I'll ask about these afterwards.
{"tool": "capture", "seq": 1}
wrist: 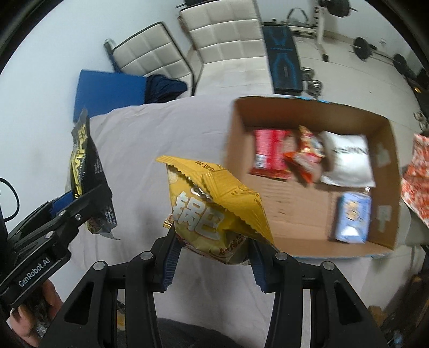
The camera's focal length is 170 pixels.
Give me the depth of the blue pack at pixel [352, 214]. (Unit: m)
0.235 m
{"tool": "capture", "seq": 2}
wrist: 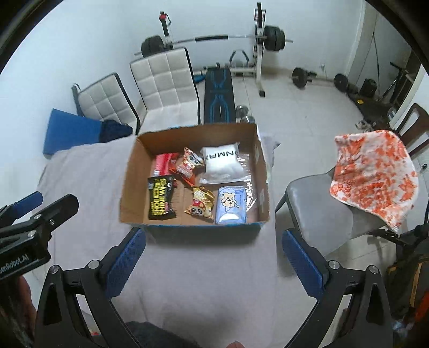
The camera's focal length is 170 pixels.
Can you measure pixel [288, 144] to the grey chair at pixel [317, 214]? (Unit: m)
0.852 m
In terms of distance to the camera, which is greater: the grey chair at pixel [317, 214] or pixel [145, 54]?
pixel [145, 54]
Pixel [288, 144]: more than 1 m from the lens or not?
yes
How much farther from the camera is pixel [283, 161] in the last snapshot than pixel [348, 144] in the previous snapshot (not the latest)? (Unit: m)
1.042 m
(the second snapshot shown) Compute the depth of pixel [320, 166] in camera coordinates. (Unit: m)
1.218 m
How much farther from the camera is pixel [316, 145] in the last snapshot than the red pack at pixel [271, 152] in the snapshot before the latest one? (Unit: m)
1.004 m
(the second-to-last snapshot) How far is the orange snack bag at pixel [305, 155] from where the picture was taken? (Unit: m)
0.273 m
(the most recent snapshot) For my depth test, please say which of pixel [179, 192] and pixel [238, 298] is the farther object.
pixel [179, 192]
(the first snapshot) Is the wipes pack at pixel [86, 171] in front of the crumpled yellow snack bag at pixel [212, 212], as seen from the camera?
no
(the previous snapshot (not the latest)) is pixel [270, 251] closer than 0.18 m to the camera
yes
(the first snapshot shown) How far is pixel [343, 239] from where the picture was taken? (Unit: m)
0.232 m
